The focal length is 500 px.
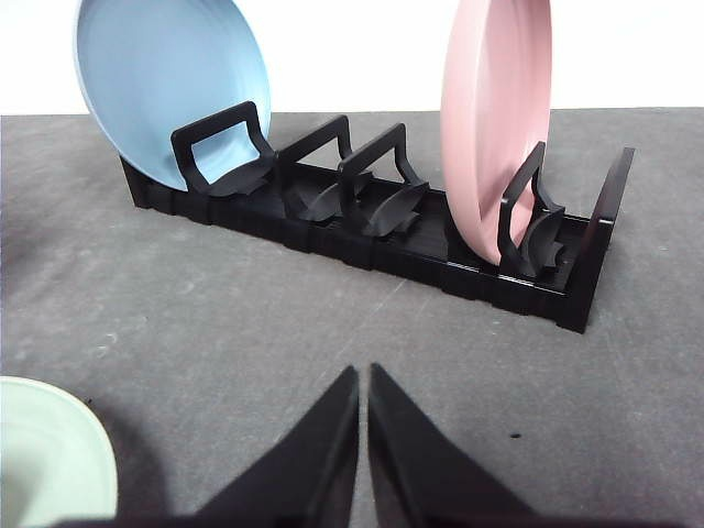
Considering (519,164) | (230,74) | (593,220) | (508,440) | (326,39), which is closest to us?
(508,440)

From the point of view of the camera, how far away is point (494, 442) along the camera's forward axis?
24.5 cm

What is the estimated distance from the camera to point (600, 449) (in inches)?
9.44

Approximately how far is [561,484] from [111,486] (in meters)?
0.193

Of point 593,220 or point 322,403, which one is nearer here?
point 322,403

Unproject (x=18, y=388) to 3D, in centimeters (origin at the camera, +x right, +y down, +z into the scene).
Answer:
(-17.3, 6.4, 25.1)

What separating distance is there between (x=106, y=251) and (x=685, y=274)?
0.440 meters

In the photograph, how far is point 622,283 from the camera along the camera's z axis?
350 millimetres

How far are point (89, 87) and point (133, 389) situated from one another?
9.29 inches

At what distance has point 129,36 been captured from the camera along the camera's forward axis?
0.413m

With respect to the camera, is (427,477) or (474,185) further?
(474,185)

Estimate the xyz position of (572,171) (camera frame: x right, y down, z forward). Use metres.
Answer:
(0.216, -0.094, 0.512)

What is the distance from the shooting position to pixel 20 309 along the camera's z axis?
34.5cm

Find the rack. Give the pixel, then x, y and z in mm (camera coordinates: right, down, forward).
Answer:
(374, 220), at (10, -32, 380)

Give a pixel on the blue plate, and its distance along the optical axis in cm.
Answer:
(166,83), 44.8 cm

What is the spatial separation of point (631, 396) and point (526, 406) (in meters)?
0.057

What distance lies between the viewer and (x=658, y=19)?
0.615 meters

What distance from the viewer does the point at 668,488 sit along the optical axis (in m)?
0.221

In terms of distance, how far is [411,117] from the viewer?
2.216ft
